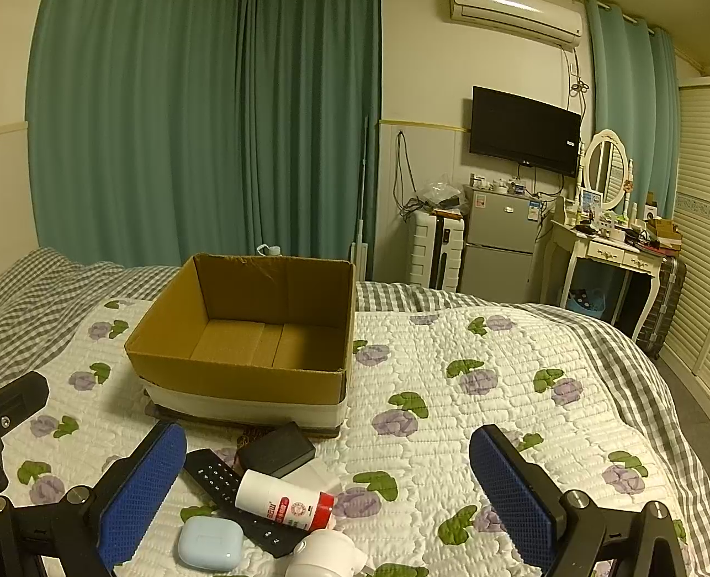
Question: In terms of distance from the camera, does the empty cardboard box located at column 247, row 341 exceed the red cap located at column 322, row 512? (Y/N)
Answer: Y

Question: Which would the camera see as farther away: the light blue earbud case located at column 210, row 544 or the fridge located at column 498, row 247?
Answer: The fridge

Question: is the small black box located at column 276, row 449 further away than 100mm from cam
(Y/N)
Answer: Y

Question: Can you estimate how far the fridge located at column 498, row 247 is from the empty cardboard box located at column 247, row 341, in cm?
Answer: 160.2cm

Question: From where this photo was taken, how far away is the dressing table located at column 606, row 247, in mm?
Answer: 1491mm

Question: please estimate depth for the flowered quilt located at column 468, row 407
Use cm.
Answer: 35.1cm

